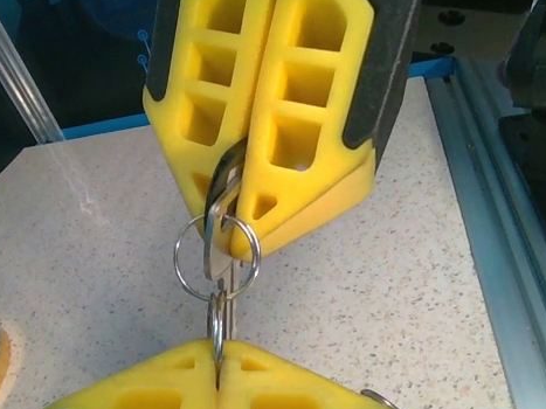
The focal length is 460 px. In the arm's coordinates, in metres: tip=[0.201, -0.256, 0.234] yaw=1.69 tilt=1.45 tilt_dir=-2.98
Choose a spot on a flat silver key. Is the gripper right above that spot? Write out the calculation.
Flat silver key: at (225, 184)
Where the gripper would land: below the image
Error right in the image ≈ 0.010 m
Error up in the image ≈ 0.025 m
Image right, in the arm's axes = (cos(yaw), sin(yaw)) = (cos(1.69), sin(1.69)) = (-0.119, 0.993)
Image up, in the arm's axes = (-sin(yaw), cos(yaw)) = (-0.993, -0.119)
Move = error right · image right + error up · image up = 0.010 · (-0.119, 0.993) + 0.025 · (-0.993, -0.119) = (-0.026, 0.007) m
Goal = tip + move = (0.201, -0.256) + (-0.026, 0.007) = (0.175, -0.249) m
Distance to move = √((-0.026)² + 0.007²) = 0.027 m
Lined up (within 0.02 m)? 0.027 ≥ 0.02, so no
